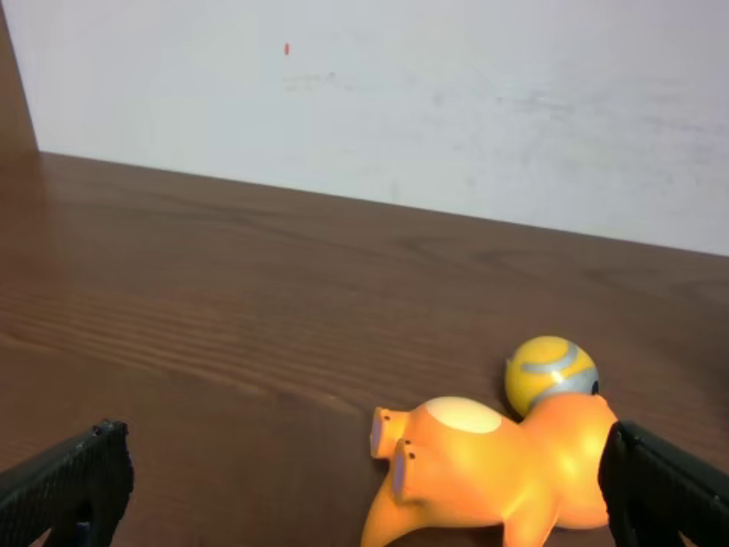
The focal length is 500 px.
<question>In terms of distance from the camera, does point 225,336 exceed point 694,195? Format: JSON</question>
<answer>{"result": false}</answer>
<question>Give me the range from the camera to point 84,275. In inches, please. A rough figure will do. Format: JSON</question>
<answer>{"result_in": 17}</answer>
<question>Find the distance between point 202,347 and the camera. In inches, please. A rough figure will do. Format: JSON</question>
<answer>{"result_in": 14}</answer>
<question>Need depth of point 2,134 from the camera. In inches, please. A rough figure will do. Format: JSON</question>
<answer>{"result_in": 23}</answer>
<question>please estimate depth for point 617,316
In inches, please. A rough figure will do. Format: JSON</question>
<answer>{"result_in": 18}</answer>
